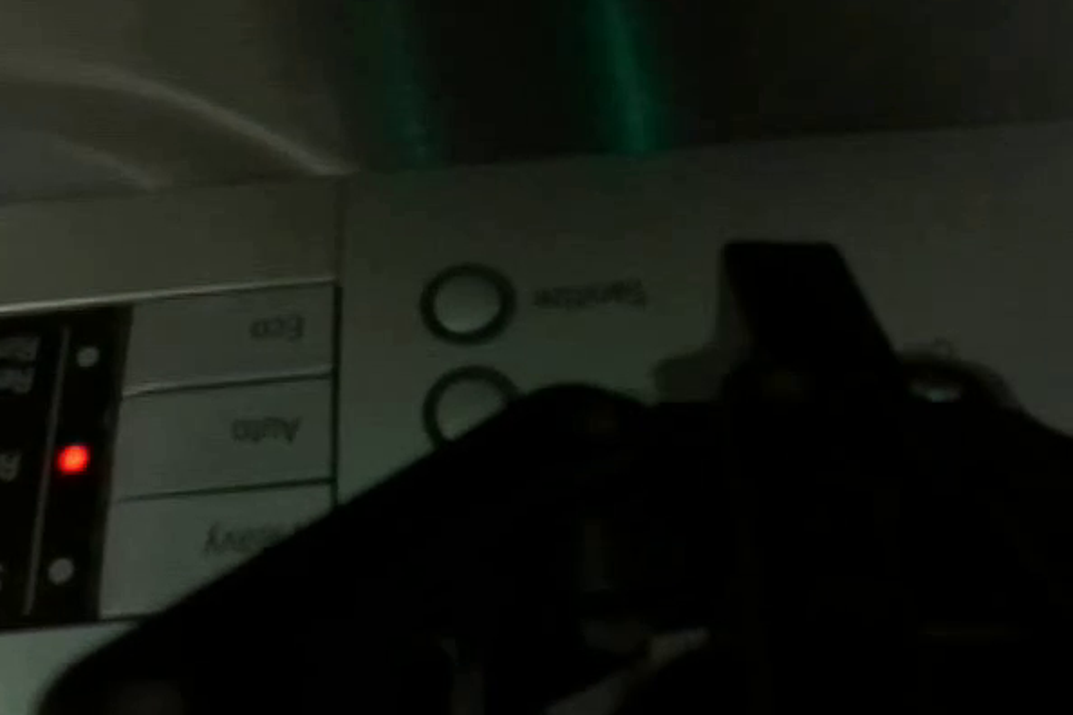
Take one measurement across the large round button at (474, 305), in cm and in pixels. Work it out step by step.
Real span ≈ 1.3 cm
Endpoints: (421, 305), (513, 305)
Apparent span = 513 − 421 = 92 px
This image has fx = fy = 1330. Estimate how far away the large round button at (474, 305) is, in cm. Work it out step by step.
Distance = focal length × real span / apparent span = 1330 × 1.3 / 92 = 18.8 cm
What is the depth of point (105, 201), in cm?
20.1
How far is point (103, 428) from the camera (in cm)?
17.8
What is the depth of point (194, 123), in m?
0.24
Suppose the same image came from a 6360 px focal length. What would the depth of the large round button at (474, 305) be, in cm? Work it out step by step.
Distance = focal length × real span / apparent span = 6360 × 1.3 / 92 = 89.9 cm
